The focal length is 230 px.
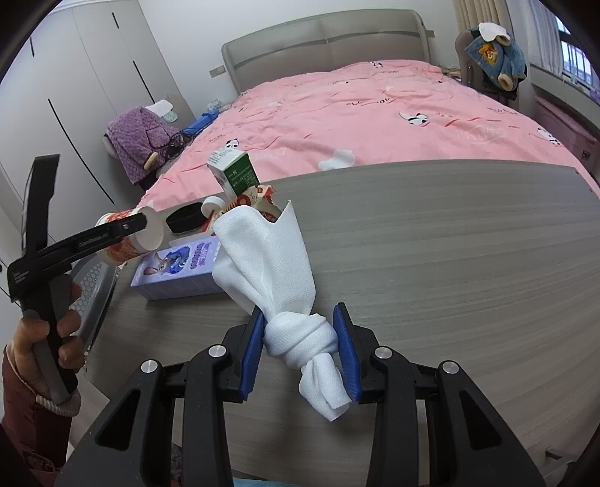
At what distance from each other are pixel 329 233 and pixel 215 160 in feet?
0.42

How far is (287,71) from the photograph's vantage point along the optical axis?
62.10 inches

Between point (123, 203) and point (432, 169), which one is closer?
point (432, 169)

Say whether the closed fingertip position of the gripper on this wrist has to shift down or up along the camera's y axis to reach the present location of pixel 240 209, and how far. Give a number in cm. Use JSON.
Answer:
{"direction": "up", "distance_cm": 6.0}

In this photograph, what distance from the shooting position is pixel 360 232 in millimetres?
199

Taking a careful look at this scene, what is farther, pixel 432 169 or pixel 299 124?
pixel 299 124

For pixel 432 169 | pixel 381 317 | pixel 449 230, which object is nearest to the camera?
pixel 381 317

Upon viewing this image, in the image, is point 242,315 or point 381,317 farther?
point 242,315

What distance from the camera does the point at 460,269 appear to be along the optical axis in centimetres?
14.8

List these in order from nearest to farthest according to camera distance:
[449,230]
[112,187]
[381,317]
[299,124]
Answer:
[381,317] < [449,230] < [299,124] < [112,187]

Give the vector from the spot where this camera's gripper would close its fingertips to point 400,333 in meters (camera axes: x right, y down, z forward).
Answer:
(0.065, 0.018, 0.006)

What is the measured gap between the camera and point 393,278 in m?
0.16

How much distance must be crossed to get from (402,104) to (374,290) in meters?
0.66

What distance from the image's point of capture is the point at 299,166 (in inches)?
17.77

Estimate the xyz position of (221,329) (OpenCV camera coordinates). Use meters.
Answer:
(-0.065, 0.065, 0.175)

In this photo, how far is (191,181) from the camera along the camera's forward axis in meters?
0.57

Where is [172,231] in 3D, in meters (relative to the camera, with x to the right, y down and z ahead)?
(-0.180, -0.027, 0.288)

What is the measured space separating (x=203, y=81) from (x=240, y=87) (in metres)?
0.54

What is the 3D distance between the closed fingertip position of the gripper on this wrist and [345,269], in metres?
0.07

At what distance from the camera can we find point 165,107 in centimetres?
139.4

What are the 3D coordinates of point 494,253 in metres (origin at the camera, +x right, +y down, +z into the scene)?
(0.163, 0.002, 0.144)

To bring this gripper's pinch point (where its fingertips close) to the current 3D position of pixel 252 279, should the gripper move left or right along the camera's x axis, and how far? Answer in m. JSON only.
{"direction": "left", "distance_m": 0.025}

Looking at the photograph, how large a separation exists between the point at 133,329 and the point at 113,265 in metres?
0.08

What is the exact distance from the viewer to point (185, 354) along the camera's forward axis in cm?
16.7

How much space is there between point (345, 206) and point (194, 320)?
183 mm

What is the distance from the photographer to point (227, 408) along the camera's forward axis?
131 mm

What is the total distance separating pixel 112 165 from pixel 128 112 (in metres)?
0.42
